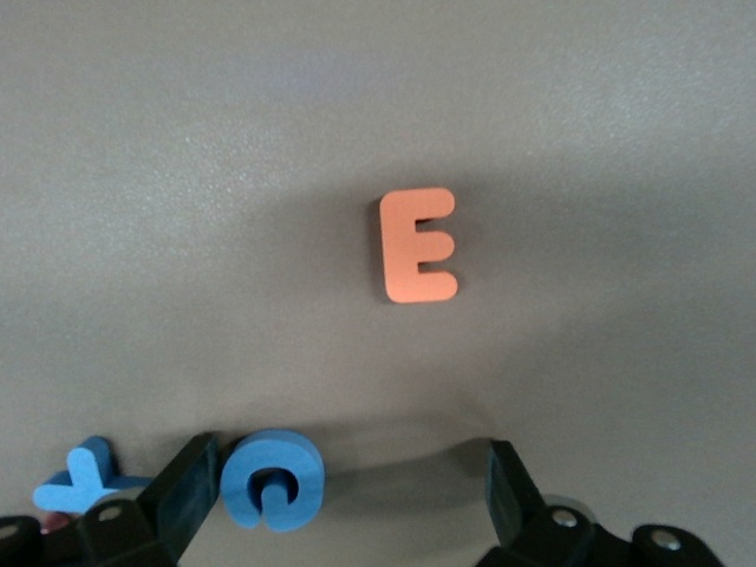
the blue letter span across: 3.2 cm
